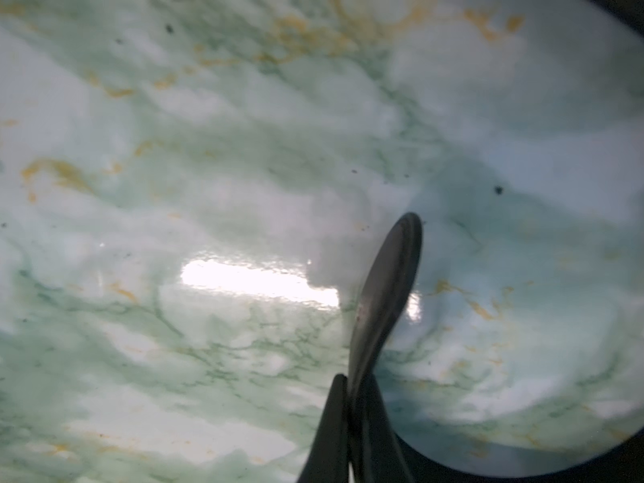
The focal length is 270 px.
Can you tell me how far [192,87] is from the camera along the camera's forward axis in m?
0.08

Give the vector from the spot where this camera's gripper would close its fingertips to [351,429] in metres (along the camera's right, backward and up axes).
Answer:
(-0.002, 0.023, 0.002)

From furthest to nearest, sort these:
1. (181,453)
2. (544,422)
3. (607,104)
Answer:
(181,453), (544,422), (607,104)

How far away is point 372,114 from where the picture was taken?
7.3cm

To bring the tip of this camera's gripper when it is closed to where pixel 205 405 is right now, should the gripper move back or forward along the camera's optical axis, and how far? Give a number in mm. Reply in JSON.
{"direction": "forward", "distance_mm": 33}

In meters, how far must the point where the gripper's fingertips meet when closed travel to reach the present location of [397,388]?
0.03

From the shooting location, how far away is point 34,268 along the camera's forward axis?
109 mm

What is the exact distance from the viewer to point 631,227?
0.244 ft

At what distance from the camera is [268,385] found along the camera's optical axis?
11.9 centimetres

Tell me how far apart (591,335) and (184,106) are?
154mm

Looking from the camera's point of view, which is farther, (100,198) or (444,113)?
(100,198)

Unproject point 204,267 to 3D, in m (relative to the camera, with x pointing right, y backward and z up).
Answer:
(-0.040, -0.099, -0.008)

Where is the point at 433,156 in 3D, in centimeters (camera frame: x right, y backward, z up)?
(3.3, -7.5, 2.3)

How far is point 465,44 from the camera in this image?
0.06m

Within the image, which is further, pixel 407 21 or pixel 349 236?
pixel 349 236

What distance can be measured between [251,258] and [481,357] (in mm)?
93

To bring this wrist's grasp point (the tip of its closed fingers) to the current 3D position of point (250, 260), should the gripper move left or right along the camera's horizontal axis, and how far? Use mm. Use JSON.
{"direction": "left", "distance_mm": 35}

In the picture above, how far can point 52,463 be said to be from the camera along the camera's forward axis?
16.0cm

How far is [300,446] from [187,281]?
3.63 inches

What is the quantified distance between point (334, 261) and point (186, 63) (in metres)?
0.07

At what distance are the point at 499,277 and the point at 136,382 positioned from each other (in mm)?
153

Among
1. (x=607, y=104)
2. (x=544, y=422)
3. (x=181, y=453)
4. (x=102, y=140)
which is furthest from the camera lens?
(x=181, y=453)

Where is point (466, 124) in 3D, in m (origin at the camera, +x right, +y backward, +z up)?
(0.040, -0.071, 0.030)

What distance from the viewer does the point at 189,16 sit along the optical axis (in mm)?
70

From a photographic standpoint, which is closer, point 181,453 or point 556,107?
point 556,107

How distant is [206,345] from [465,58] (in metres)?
0.13

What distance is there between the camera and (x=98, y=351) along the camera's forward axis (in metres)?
0.12
